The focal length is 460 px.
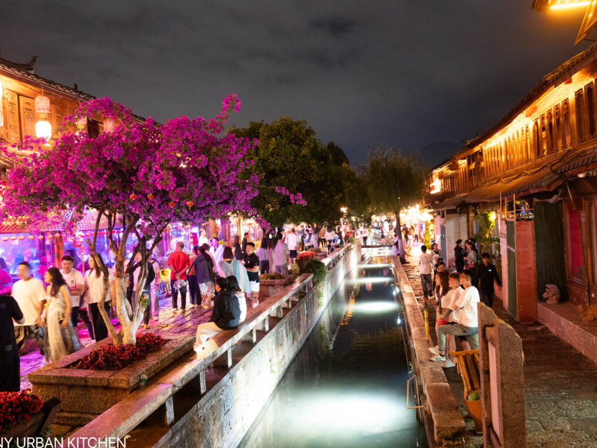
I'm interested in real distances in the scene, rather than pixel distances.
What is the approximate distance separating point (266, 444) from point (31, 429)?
226 inches

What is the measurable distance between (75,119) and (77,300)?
4.81 metres

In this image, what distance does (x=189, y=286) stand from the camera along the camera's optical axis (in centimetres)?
1349

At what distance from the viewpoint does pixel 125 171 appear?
19.0 ft

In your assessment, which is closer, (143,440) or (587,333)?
(143,440)

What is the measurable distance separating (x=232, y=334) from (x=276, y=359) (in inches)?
126

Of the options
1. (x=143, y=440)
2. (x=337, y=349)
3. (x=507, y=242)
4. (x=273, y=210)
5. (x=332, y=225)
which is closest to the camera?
(x=143, y=440)

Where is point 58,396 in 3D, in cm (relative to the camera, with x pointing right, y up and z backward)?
(-275, -198, -537)

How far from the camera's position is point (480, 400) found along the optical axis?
553 centimetres

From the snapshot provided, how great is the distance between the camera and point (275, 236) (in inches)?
792

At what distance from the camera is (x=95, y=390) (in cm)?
528

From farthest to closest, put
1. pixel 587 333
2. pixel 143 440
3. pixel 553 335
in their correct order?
pixel 553 335, pixel 587 333, pixel 143 440

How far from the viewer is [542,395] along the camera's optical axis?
6799 millimetres

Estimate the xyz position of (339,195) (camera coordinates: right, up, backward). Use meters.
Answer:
(1.91, 1.31, -21.51)

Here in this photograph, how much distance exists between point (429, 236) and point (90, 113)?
3124cm

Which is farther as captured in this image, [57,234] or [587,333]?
[57,234]

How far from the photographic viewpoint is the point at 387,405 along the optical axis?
10033 mm

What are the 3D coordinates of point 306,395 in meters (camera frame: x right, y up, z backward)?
(0.20, -4.09, -10.99)

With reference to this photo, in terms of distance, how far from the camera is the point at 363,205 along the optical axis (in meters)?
35.2

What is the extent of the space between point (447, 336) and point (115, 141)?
6.71 meters

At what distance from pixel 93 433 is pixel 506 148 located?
1779 cm

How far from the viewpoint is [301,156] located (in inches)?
729

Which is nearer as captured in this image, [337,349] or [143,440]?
[143,440]
